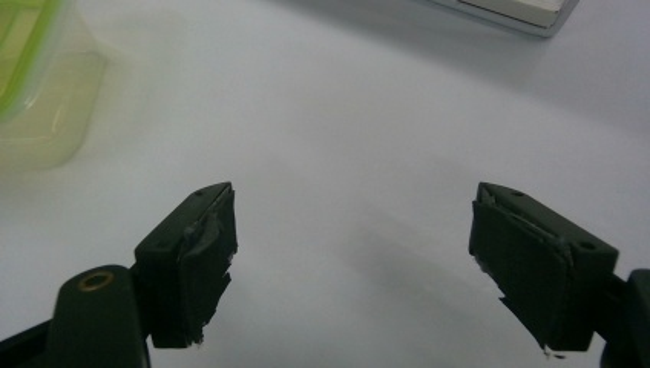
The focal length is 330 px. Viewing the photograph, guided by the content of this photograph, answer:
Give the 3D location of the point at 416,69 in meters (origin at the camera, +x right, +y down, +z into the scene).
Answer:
(0.051, -0.063, 0.184)

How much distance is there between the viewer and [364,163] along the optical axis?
0.164 m

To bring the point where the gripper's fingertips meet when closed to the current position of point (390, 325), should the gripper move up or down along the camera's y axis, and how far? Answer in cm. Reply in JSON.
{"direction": "down", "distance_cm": 5.1}

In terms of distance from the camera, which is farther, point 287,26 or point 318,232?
point 287,26

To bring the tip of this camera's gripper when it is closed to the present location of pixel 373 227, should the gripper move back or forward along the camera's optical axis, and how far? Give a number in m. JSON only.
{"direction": "forward", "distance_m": 0.038}

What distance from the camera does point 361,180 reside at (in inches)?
6.32

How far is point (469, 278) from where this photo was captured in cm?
13.8

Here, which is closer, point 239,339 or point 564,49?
point 239,339

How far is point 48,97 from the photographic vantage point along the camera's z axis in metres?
0.202

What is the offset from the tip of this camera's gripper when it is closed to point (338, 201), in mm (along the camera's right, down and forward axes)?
(-2, 2, 45)

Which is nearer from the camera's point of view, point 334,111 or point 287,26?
point 334,111

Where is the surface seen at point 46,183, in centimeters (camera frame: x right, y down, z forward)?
(-14.9, 0.0, 17.7)

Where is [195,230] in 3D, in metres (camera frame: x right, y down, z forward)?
(-0.028, 0.010, 0.073)

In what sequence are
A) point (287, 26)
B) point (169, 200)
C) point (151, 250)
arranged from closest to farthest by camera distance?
1. point (151, 250)
2. point (169, 200)
3. point (287, 26)

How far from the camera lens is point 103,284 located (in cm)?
6.3

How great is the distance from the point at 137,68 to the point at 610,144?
0.857 ft

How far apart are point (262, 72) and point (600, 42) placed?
18.6 cm

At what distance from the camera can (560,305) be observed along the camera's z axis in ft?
0.215

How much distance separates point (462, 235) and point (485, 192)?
0.059 m

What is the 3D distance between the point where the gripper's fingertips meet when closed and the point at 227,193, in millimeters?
41

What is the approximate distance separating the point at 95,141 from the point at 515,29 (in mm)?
245

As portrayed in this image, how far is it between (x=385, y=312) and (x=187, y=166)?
0.120 meters

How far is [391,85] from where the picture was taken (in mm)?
181

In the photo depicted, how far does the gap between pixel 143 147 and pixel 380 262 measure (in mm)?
139

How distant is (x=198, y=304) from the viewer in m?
0.072

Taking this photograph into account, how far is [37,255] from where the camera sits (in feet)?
0.527

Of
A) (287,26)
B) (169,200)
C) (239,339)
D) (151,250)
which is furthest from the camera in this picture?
(287,26)
